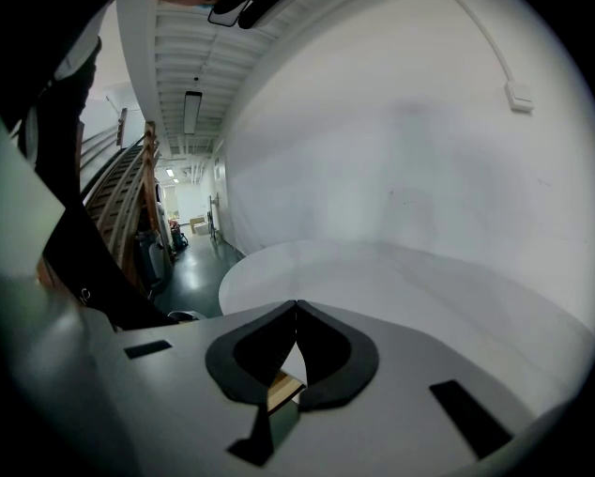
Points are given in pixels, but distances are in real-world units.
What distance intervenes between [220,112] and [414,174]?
112.56 inches

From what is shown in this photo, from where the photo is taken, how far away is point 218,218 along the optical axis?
3166 millimetres

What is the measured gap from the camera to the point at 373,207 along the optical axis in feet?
1.680

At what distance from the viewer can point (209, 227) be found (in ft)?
11.353

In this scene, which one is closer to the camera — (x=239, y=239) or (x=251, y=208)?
(x=251, y=208)

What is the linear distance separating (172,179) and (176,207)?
31.29 inches

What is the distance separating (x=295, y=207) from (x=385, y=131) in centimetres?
63.0

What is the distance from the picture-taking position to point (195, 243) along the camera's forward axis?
302.3cm

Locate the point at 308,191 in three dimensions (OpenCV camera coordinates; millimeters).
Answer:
(60, -265, 767)

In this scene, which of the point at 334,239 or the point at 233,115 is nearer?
the point at 334,239

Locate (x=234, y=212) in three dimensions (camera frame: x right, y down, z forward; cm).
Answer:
(-95.7, -38.6, 202.4)

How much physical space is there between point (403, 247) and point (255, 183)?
1253 mm

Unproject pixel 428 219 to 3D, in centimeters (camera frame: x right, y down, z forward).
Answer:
(42.8, -6.0, 36.4)

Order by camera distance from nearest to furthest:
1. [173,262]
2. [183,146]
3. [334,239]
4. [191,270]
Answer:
[334,239], [191,270], [173,262], [183,146]

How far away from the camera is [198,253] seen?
94.88 inches

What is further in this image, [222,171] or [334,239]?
[222,171]

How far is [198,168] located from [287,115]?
12.944ft

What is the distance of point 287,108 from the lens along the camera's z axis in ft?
2.372

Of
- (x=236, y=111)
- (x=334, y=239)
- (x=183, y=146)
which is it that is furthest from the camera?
(x=183, y=146)

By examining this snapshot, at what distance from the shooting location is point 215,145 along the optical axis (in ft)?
8.405

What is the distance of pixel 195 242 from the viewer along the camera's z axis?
10.056 feet

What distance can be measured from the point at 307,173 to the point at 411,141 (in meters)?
0.523

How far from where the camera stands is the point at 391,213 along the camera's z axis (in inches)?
18.09
